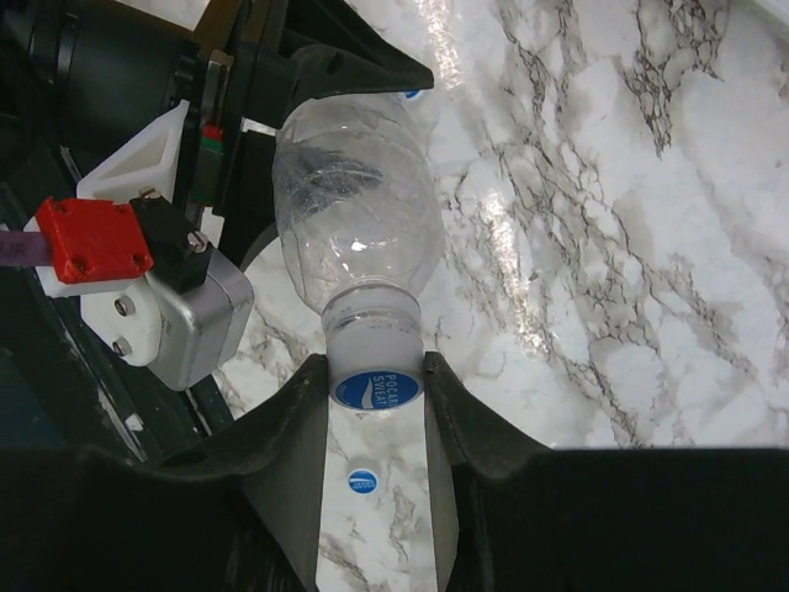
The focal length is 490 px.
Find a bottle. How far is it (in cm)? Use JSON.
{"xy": [360, 227], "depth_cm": 16.2}
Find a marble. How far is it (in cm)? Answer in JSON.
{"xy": [607, 296], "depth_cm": 36.8}
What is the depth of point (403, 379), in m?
0.138
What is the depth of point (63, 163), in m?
0.356
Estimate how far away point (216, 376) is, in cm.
40.8
